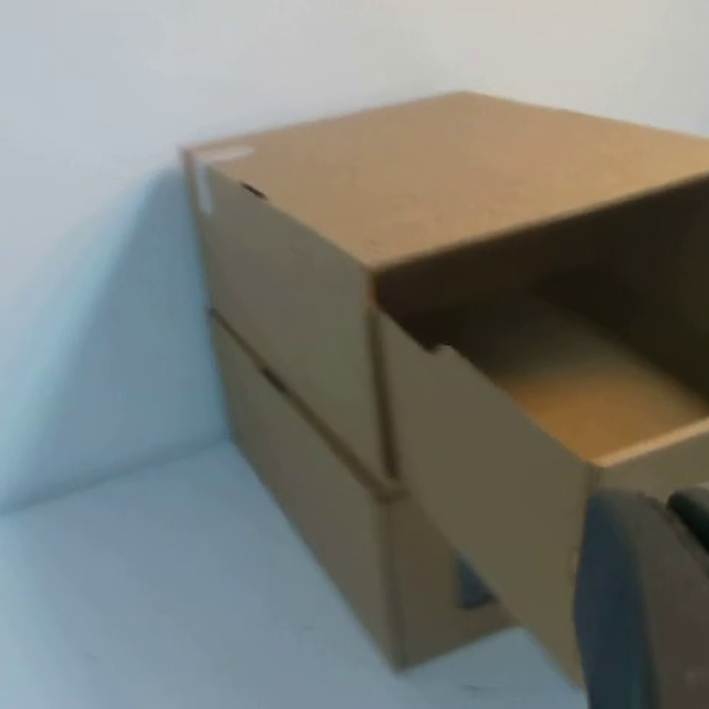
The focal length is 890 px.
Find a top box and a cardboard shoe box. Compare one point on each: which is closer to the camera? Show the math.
Top box: at (421, 206), depth ≈ 51.9 cm
Cardboard shoe box: at (516, 302), depth ≈ 69.5 cm
Comparison: 51.9 < 69.5
Answer: top box
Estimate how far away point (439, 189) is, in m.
0.540
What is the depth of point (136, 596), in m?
0.657
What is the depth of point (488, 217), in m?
0.491
